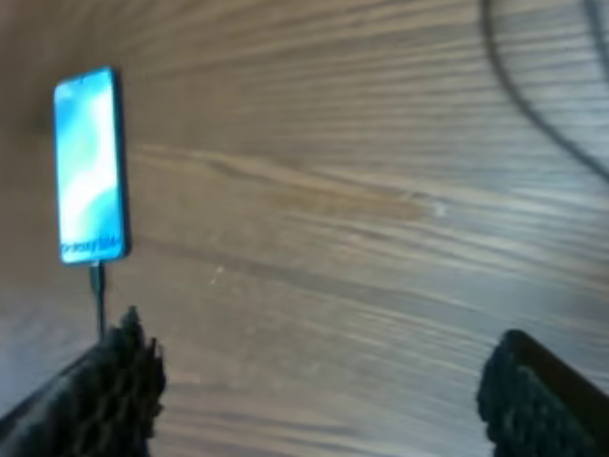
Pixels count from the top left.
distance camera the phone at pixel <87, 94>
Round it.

0.48 meters

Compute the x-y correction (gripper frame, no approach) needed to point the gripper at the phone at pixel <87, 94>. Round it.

left: 0.21 meters, then down: 0.09 meters

